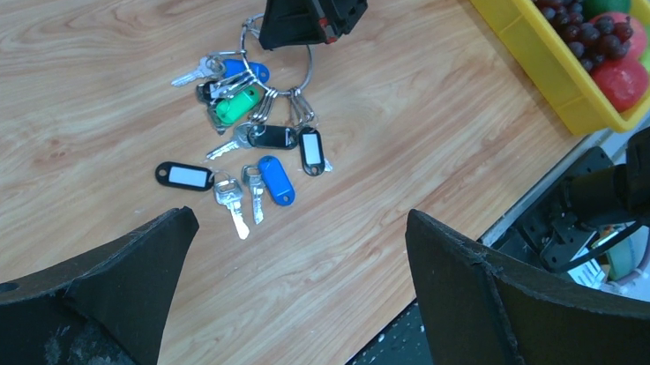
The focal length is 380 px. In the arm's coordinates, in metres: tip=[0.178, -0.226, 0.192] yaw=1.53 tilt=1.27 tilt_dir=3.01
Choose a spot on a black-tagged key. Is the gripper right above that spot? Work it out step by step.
Black-tagged key: at (175, 175)
Spot straight below the gripper: (229, 268)
Gap right in the image ≈ -0.050 m
Gap up in the image ≈ 0.073 m
Image right, in the arm's axes = (cos(yaw), sin(yaw)) = (cos(1.53), sin(1.53)) = (0.041, 0.999)
Image up, in the arm's axes = (-sin(yaw), cos(yaw)) = (-0.999, 0.041)
Move = gap right · image right + gap up · image up = -0.050 · (0.041, 0.999) + 0.073 · (-0.999, 0.041) = (-0.075, -0.047) m
Target = tip + move = (0.178, -0.226) + (-0.075, -0.047) = (0.103, -0.273) m
Length of the move = √((-0.075)² + (-0.047)²) = 0.089 m
Lined up (within 0.02 m)? 0.089 ≥ 0.02, so no
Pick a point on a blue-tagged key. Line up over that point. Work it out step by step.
Blue-tagged key: at (274, 177)
Spot straight below the gripper: (229, 268)
Gap right in the image ≈ 0.034 m
Gap up in the image ≈ 0.080 m
Image right, in the arm's axes = (cos(yaw), sin(yaw)) = (cos(1.53), sin(1.53)) = (0.041, 0.999)
Image up, in the arm's axes = (-sin(yaw), cos(yaw)) = (-0.999, 0.041)
Move = gap right · image right + gap up · image up = 0.034 · (0.041, 0.999) + 0.080 · (-0.999, 0.041) = (-0.079, 0.037) m
Target = tip + move = (0.178, -0.226) + (-0.079, 0.037) = (0.099, -0.189) m
Length of the move = √((-0.079)² + 0.037²) = 0.087 m
Lined up to begin with (within 0.02 m)? 0.087 ≥ 0.02, so no
